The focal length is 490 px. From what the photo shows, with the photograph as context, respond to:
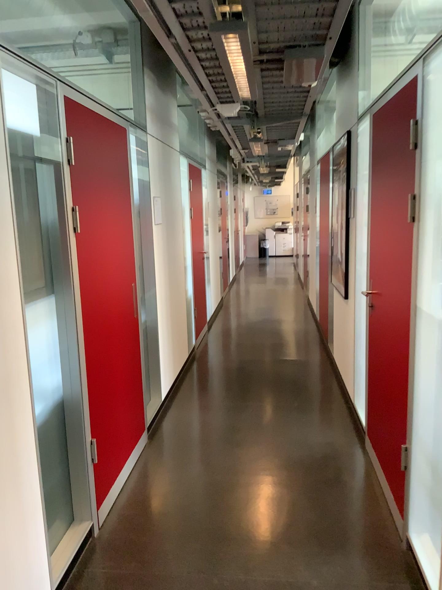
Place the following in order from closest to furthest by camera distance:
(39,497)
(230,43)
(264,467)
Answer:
(39,497), (230,43), (264,467)

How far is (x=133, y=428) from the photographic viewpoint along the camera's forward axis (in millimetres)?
3105

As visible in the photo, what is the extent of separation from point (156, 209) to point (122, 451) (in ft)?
6.09

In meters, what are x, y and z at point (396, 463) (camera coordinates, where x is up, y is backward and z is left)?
(-0.83, -2.33, -0.84)

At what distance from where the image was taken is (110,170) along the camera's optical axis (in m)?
2.79

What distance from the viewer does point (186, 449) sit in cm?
330

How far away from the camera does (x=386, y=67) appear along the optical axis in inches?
139

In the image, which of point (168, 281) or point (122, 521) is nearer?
point (122, 521)

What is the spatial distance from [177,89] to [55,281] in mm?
2870

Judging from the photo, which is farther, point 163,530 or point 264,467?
point 264,467

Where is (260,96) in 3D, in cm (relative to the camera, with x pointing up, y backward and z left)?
(126, -322, -26)

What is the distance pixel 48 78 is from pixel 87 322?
1.11 m

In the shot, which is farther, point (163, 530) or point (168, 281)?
point (168, 281)

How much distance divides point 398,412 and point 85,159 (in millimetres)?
1948

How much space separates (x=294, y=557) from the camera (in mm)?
2244

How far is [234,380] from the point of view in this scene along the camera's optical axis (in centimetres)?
463

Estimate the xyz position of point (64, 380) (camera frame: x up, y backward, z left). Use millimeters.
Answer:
(-426, -2275, 723)

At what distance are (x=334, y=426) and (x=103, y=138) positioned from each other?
2.51m

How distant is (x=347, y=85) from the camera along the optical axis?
12.9ft

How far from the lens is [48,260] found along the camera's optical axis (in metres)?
2.20

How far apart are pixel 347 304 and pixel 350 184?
3.10ft

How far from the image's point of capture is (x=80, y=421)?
7.62ft

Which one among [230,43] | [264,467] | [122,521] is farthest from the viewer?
[264,467]
